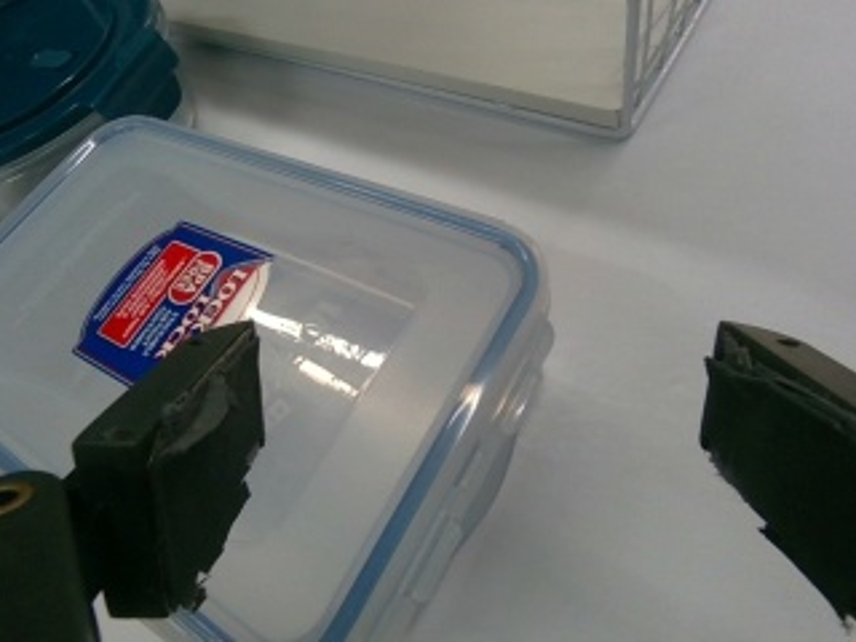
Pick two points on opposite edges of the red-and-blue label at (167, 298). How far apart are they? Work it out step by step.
Actual span ≈ 5.8 cm
Endpoints: (78, 355), (250, 247)
Apparent span = √((250 − 78)² + (355 − 247)²) = 203 px
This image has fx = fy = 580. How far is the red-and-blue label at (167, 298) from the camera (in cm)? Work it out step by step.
Depth = focal length × actual span ÷ apparent span = 580 × 5.8 ÷ 203 = 16.6 cm
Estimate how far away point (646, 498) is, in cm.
18.0
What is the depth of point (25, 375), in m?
0.168
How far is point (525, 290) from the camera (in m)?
0.144
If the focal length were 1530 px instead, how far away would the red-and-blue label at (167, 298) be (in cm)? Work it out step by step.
Depth = focal length × actual span ÷ apparent span = 1530 × 5.8 ÷ 203 = 43.7 cm
